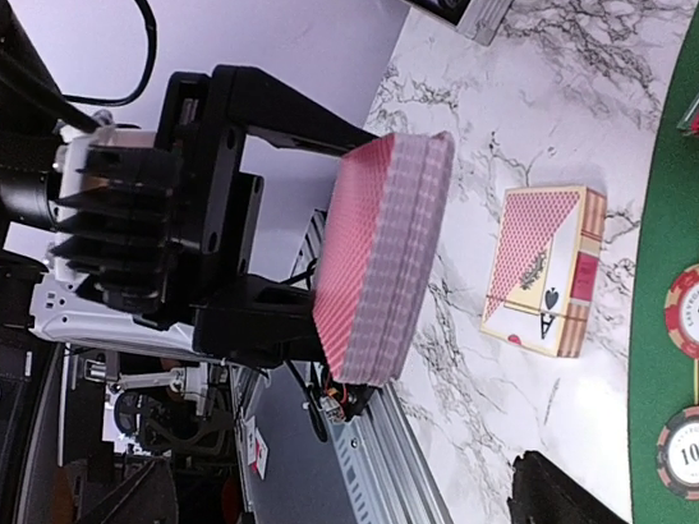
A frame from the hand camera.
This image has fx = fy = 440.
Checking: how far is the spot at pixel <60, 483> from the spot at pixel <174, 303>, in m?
Around 4.500 metres.
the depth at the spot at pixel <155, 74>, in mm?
The camera is 480 millimetres from the spot at pixel <155, 74>.
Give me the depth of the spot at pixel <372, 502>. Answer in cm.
Roughly 36.8 centimetres from the viewpoint.
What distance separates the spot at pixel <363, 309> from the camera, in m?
The camera is 0.103 metres from the spot at pixel <363, 309>.
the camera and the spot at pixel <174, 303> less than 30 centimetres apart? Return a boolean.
true
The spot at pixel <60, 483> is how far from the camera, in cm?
It's 316.1 centimetres away.
